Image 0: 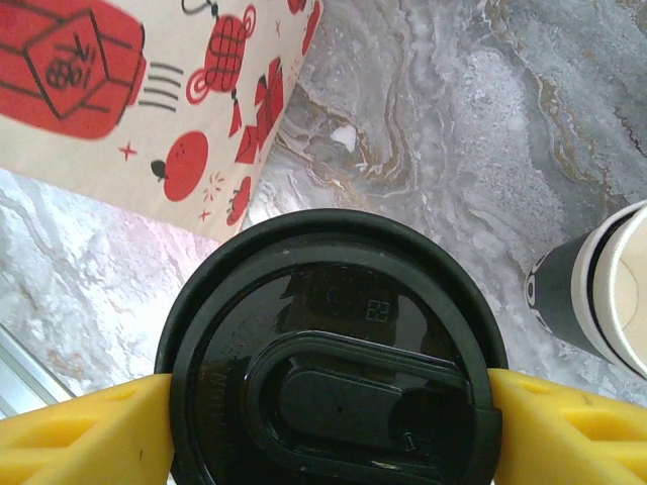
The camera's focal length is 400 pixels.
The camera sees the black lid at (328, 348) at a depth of eight centimetres.
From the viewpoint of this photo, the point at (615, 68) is twenty-nine centimetres away.
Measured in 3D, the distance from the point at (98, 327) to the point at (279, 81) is twenty-four centimetres.
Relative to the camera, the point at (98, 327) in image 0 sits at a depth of thirty-one centimetres.
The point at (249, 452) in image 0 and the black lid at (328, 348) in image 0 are three centimetres apart.
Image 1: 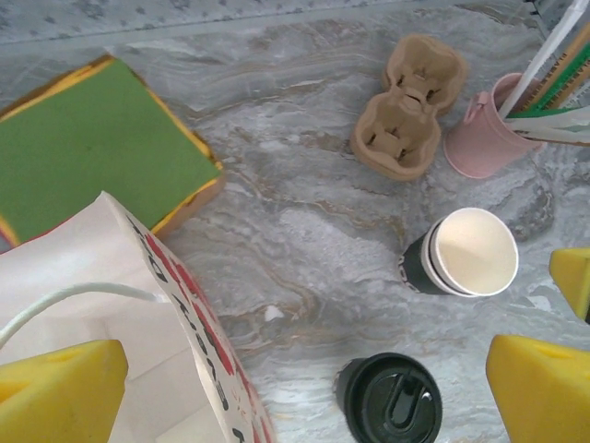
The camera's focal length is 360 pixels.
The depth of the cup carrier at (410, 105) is forty-seven centimetres.
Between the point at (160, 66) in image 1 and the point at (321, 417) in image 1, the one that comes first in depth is the point at (321, 417) in image 1.
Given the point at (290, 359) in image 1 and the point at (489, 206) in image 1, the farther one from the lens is the point at (489, 206) in image 1.
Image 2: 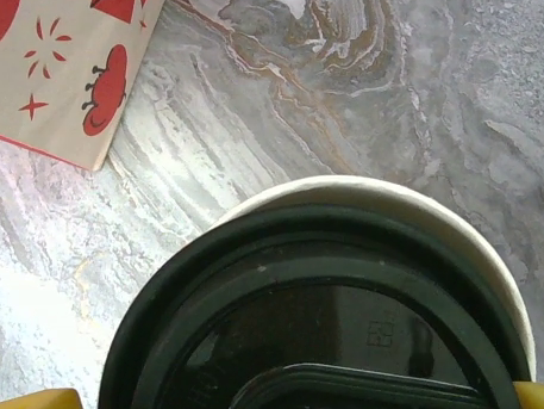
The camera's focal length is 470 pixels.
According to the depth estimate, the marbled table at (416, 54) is twenty-two centimetres from the camera.
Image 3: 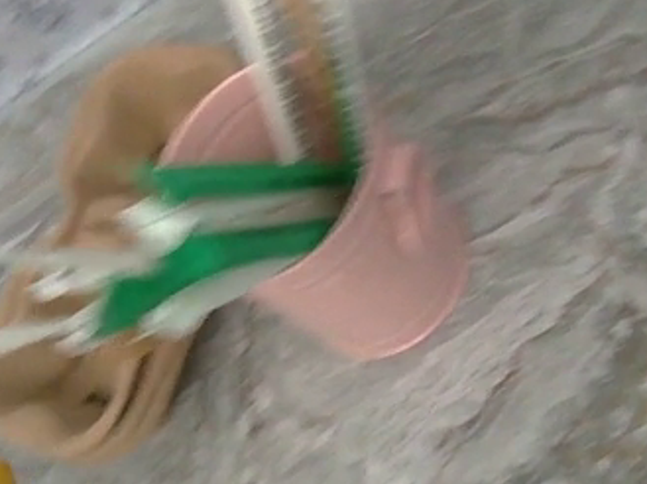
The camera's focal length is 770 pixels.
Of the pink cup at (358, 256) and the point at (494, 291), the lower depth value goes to the pink cup at (358, 256).
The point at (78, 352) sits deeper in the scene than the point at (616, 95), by five centimetres.
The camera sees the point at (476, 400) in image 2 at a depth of eight centimetres.
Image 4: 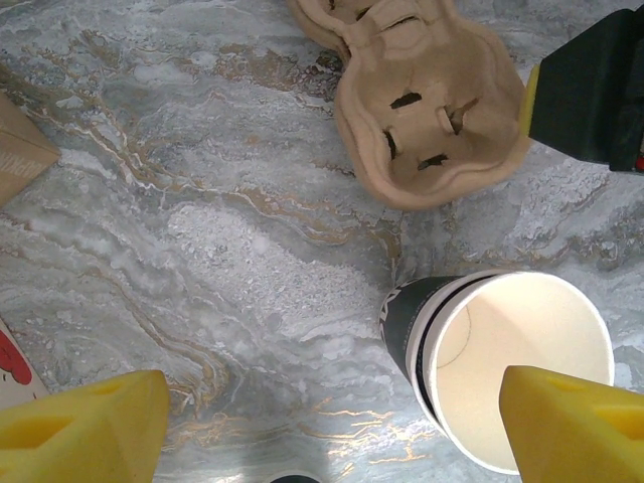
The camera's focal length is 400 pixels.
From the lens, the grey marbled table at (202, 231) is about twenty-seven centimetres away.
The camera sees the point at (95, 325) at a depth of twenty-six centimetres.
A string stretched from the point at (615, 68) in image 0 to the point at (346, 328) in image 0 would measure thirty-three centimetres.
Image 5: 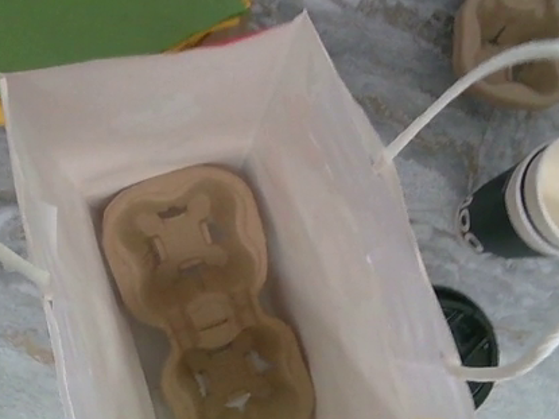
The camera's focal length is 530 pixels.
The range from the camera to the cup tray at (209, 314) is thirty-six centimetres.
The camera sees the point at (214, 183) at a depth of thirty-six centimetres.
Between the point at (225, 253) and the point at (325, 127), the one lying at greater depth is the point at (225, 253).
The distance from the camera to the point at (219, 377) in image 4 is twenty-eight centimetres.
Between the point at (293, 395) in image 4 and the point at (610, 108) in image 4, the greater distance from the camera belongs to the point at (293, 395) in image 4.
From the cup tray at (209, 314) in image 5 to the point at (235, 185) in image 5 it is nine centimetres.
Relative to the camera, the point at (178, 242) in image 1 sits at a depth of forty-four centimetres.
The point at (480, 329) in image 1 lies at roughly forty-six centimetres from the camera.
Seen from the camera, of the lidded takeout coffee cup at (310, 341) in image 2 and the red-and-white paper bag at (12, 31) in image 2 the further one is the red-and-white paper bag.
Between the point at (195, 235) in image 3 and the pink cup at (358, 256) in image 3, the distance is eleven centimetres.
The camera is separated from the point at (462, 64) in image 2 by twenty-two centimetres.
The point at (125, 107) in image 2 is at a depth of twenty-two centimetres.
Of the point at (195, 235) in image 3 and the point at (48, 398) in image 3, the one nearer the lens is the point at (195, 235) in image 3.
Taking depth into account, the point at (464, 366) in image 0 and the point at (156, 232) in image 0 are twenty-nine centimetres apart.
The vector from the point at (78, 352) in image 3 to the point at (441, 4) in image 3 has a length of twenty-seven centimetres.
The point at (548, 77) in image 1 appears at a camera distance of forty-three centimetres.
